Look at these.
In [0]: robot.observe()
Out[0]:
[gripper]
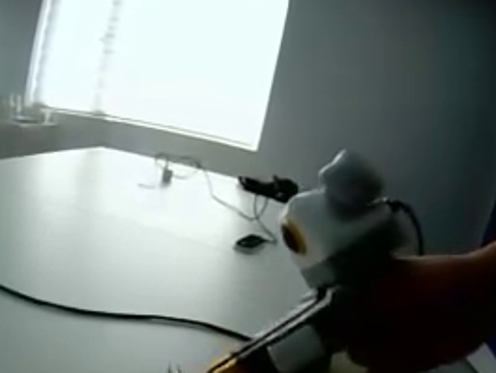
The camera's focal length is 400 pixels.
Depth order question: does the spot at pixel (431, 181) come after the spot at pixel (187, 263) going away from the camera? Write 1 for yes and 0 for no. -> 1
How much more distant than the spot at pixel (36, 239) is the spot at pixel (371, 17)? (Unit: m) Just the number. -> 1.42
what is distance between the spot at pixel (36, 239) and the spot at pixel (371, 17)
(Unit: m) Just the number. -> 2.13
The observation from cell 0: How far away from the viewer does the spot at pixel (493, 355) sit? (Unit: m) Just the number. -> 1.55
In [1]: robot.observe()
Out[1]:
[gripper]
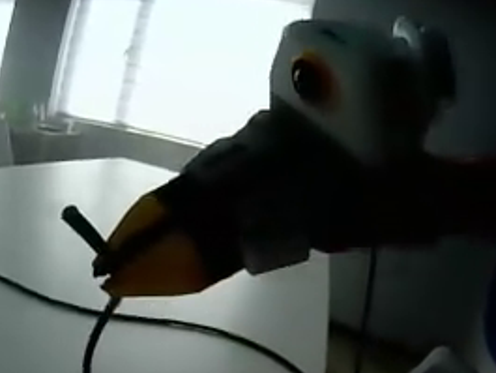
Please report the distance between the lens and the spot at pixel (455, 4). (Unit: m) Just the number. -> 1.99
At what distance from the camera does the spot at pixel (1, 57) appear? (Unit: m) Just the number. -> 3.03
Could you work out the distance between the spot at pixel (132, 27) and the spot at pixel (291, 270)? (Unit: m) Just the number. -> 2.39
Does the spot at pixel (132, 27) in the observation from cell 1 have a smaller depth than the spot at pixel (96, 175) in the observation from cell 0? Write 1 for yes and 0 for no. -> 0
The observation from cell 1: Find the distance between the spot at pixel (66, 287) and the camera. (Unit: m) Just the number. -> 0.54
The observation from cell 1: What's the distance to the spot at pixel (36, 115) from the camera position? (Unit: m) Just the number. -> 2.92
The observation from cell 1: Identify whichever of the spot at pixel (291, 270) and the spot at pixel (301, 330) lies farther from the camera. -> spot at pixel (291, 270)
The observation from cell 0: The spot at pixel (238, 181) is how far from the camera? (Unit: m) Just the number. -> 1.90
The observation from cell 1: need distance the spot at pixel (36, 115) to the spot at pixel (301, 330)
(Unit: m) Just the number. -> 3.04
